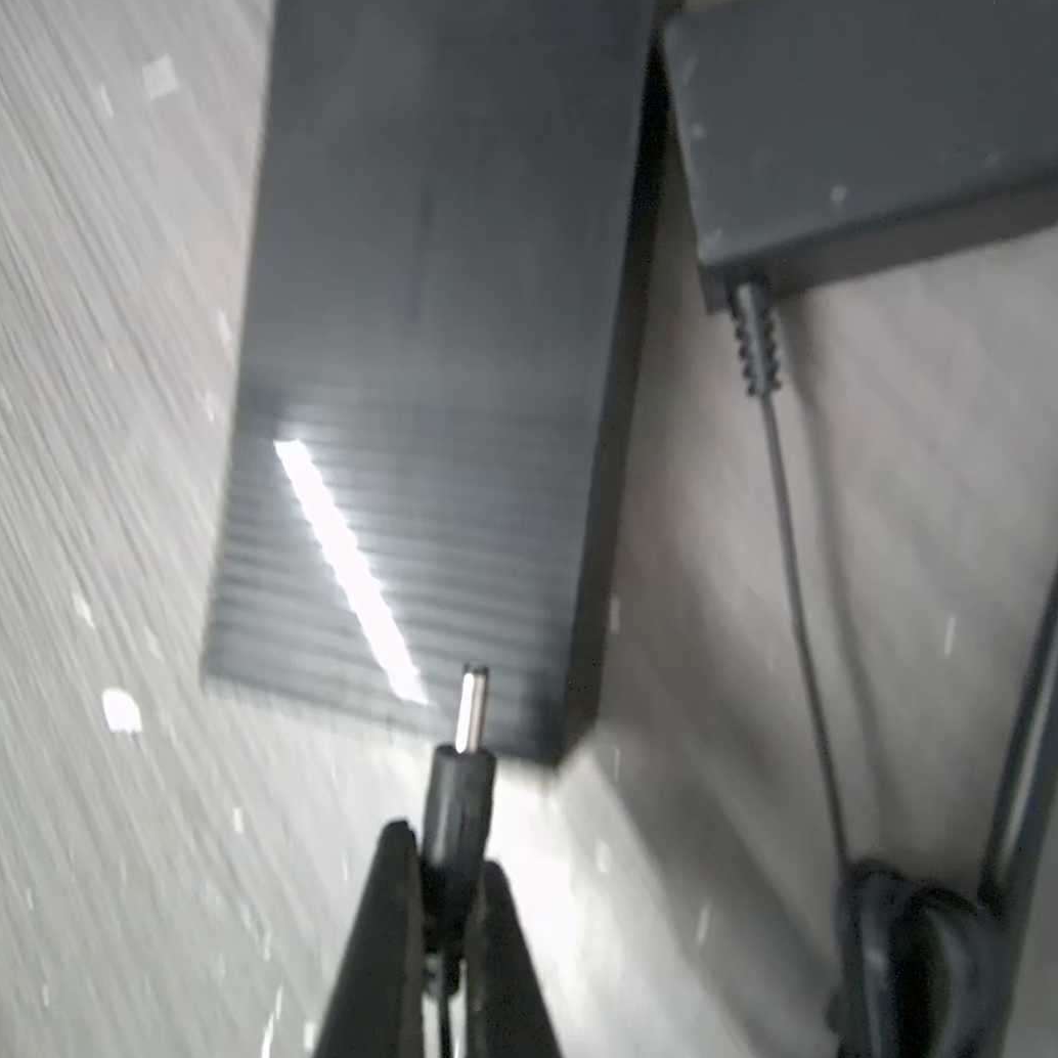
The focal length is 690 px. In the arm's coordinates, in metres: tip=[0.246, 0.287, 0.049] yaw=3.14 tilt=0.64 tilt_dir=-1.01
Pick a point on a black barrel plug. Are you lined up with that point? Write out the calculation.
Black barrel plug: pixel (466, 775)
Where the gripper would land if lowered straight down: (540, 804)
Error right in the image ≈ 0.005 m, ignoring height (the point only appears left of the landing spot because of the viewpoint)
Error up in the image ≈ 0.019 m
Image right, in the arm's axes = (cos(yaw), sin(yaw)) = (cos(3.14), sin(3.14)) = (-1.000, 0.002)
Image up, in the arm's axes = (-sin(yaw), cos(yaw)) = (-0.002, -1.000)
Move = error right × image right + error up × image up = 0.005 × (-1.000, 0.002) + 0.019 × (-0.002, -1.000) = (-0.005, -0.019) m
New position = tip + move = (0.246, 0.287) + (-0.005, -0.019) = (0.241, 0.268) m
Length of the move = √((-0.005)² + (-0.019)²) = 0.01965 m
Lined up (within 0.02 m)? 0.01965 < 0.02, so yes
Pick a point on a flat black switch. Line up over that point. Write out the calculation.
Flat black switch: pixel (440, 252)
Where the gripper would land if lowered straight down: (540, 804)
Error right in the image ≈ -0.008 m
Error up in the image ≈ 0.088 m
Image right, in the arm's axes = (cos(yaw), sin(yaw)) = (cos(3.14), sin(3.14)) = (-1.000, 0.002)
Image up, in the arm's axes = (-sin(yaw), cos(yaw)) = (-0.002, -1.000)
Move = error right × image right + error up × image up = -0.008 × (-1.000, 0.002) + 0.088 × (-0.002, -1.000) = (0.008, -0.088) m
New position = tip + move = (0.246, 0.287) + (0.008, -0.088) = (0.254, 0.199) m
Length of the move = √(0.008² + (-0.088)²) = 0.088 m
Lined up already (within 0.02 m)? 0.088 ≥ 0.02, so no
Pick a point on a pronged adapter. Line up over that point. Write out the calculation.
Pronged adapter: pixel (898, 93)
Where the gripper would land if lowered straight down: (540, 804)
Error right in the image ≈ 0.056 m
Error up in the image ≈ 0.097 m
Image right, in the arm's axes = (cos(yaw), sin(yaw)) = (cos(3.14), sin(3.14)) = (-1.000, 0.002)
Image up, in the arm's axes = (-sin(yaw), cos(yaw)) = (-0.002, -1.000)
Move = error right × image right + error up × image up = 0.056 × (-1.000, 0.002) + 0.097 × (-0.002, -1.000) = (-0.056, -0.097) m
New position = tip + move = (0.246, 0.287) + (-0.056, -0.097) = (0.190, 0.190) m
Length of the move = √((-0.056)² + (-0.097)²) = 0.112 m
Lined up already (within 0.02 m)? 0.112 ≥ 0.02, so no
